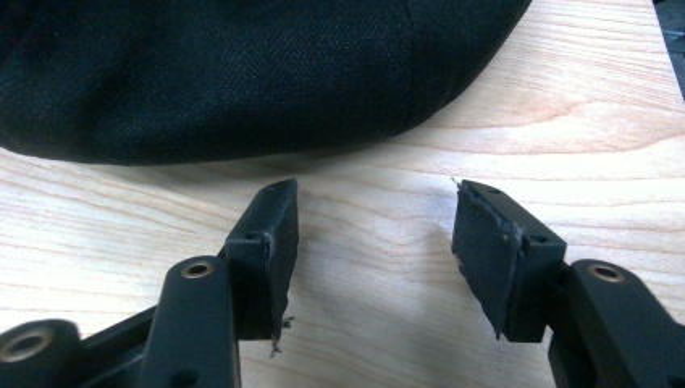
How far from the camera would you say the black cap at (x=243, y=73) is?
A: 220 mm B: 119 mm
B: 119 mm
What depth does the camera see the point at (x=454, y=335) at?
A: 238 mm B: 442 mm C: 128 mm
C: 128 mm
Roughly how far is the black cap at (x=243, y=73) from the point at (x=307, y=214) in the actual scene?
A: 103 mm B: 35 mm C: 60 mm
C: 60 mm
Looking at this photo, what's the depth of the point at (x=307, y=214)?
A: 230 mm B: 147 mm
B: 147 mm
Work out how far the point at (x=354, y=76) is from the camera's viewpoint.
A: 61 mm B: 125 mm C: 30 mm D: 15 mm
B: 125 mm
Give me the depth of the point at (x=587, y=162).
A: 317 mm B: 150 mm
B: 150 mm
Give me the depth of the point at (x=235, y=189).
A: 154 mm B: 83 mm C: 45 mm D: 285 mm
A: 154 mm
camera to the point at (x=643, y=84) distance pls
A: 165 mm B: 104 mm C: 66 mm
A: 165 mm
